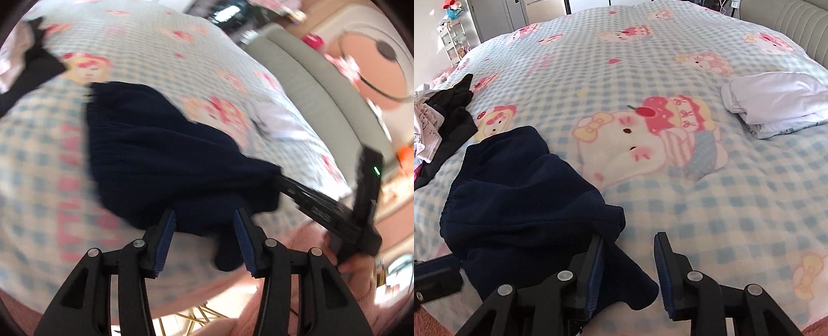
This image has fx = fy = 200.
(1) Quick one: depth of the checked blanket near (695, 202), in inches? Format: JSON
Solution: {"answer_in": 7.8}
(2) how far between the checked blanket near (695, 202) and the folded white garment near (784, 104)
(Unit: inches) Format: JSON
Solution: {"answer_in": 9.5}
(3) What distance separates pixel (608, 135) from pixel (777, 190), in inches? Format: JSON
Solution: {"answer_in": 9.6}
